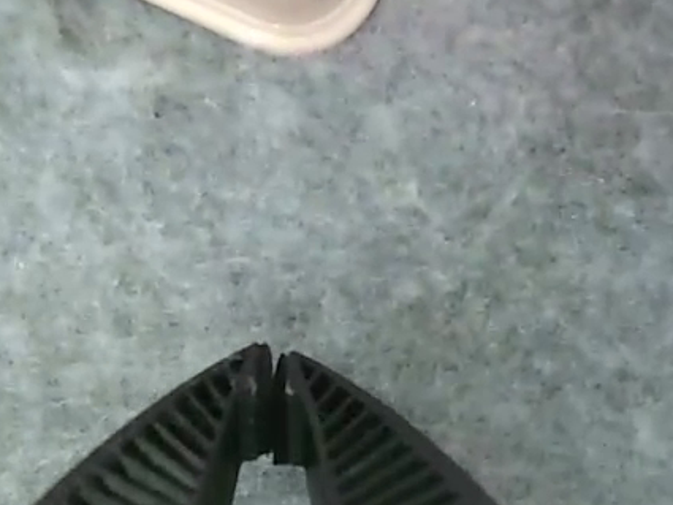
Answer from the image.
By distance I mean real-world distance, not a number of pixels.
1. What's the length of the vector from the spot at column 100, row 301 to the spot at column 425, row 179?
About 68mm.
2. I'm wondering how far the spot at column 360, row 11 is from the spot at column 599, row 299.
Roughly 74mm.
3. How far away from the viewer does the spot at column 106, row 352 sit?
Roughly 137mm from the viewpoint.
4. Quick one: depth of the spot at column 608, row 409?
137mm or so.
5. Tell me the distance from the camera to the spot at column 360, row 11.
Its depth is about 145mm.
6. From this vantage point, how far off is the spot at column 425, row 179?
Approximately 143mm.
7. What's the depth to the spot at column 56, row 211?
It's 141mm away.
8. What distance separates the spot at column 56, row 211 from the spot at column 608, row 409?
Around 114mm, point to point.
